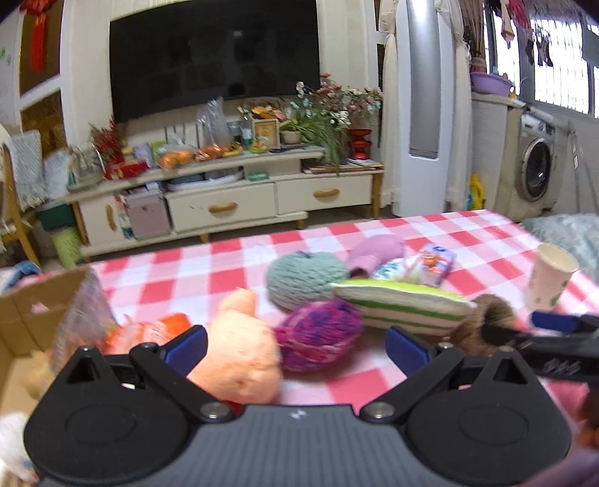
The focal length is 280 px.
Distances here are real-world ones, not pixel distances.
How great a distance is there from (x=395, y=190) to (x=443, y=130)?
432 mm

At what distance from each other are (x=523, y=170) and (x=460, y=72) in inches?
29.71

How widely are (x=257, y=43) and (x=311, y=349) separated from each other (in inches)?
60.46

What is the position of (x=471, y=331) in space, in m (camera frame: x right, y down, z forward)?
(0.153, 0.059, 0.210)

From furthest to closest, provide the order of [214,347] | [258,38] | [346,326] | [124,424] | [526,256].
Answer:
[258,38] → [526,256] → [346,326] → [214,347] → [124,424]

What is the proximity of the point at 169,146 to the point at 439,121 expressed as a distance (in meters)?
1.35

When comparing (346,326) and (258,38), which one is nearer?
(346,326)

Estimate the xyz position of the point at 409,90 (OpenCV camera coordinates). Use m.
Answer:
(0.557, -0.879, 1.139)

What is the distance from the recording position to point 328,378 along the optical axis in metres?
0.24

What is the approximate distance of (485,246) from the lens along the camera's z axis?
17.24 inches

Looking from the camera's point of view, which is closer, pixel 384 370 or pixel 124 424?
pixel 124 424

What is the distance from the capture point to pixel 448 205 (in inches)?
55.89

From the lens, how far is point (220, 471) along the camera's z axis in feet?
0.14

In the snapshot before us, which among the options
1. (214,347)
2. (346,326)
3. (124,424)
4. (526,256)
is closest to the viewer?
(124,424)

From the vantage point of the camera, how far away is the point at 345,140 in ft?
4.63

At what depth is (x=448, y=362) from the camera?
0.262 ft

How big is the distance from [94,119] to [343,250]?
1597 mm

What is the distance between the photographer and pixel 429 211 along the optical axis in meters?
1.44

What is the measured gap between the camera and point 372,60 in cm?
130.1

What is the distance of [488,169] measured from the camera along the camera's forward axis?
1.48 m

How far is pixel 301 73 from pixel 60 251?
1.66 metres

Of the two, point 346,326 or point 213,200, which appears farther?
point 213,200

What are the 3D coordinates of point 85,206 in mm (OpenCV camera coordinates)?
(-1080, -292, 1094)
